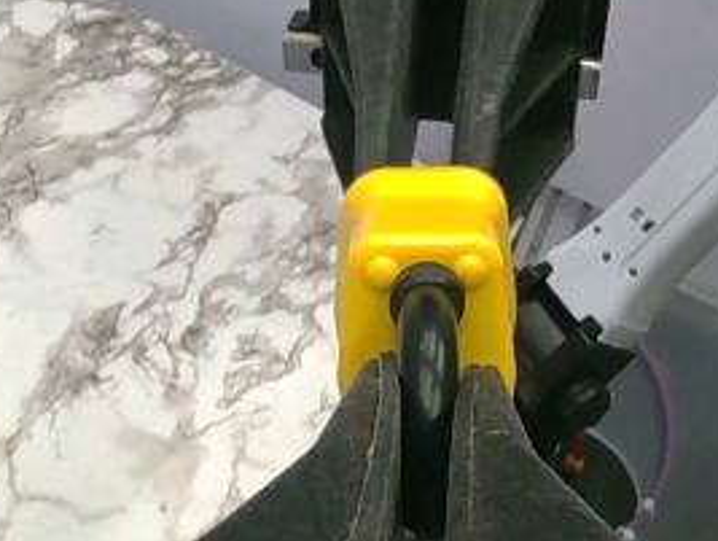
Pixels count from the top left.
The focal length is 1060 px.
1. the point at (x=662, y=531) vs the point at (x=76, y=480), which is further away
Looks like the point at (x=662, y=531).
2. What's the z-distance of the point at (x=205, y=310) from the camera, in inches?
The camera is 28.7 inches from the point at (x=205, y=310).
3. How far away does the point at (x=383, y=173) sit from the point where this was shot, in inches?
About 6.6 inches from the camera.
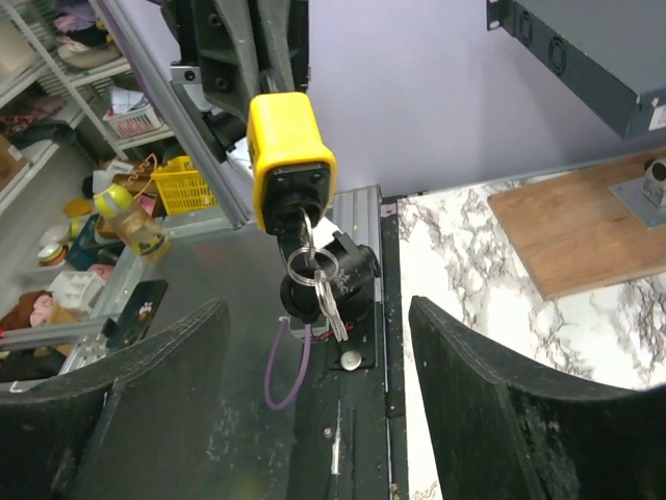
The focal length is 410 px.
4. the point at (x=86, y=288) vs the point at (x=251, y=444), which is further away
Looks like the point at (x=86, y=288).
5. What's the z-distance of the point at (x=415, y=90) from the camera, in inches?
The camera is 26.3 inches from the point at (x=415, y=90).
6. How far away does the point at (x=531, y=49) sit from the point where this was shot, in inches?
About 18.2 inches from the camera.
